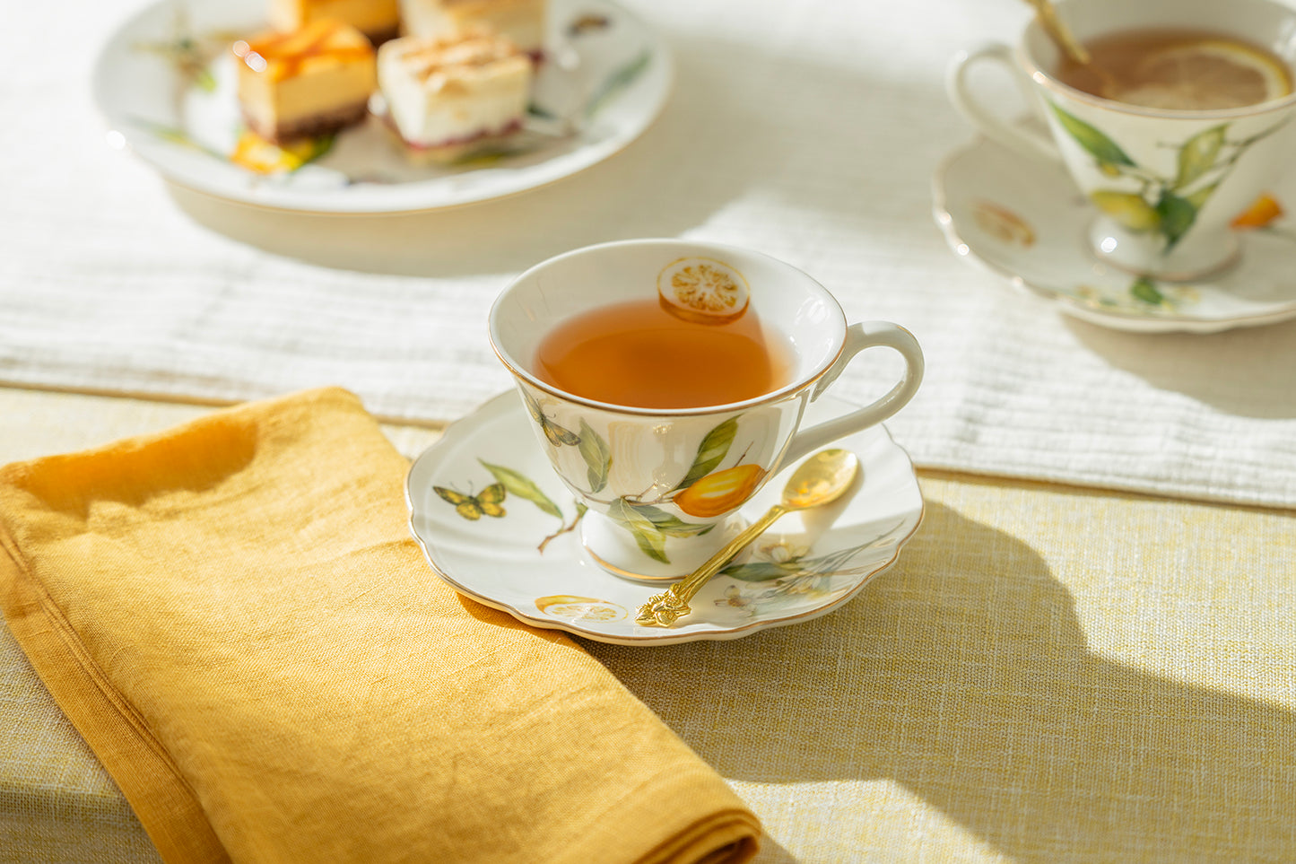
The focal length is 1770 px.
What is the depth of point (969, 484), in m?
0.557
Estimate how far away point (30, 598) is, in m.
0.482
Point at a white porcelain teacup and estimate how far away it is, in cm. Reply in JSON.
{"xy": [681, 450], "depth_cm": 46.7}
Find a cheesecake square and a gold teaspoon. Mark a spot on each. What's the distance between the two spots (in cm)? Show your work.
Cheesecake square: at (453, 91), depth ≈ 71.3 cm
Gold teaspoon: at (795, 496), depth ≈ 52.3 cm
Difference across the image ≈ 19.8 cm
Depth difference = 71.3 − 52.3 = 19.0 cm
Distance = √(difference across the image² + depth difference²) = √(19.8² + 19.0²) = 27.4 cm
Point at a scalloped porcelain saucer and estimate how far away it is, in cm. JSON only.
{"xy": [604, 605], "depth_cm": 48.7}
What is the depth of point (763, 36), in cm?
85.7
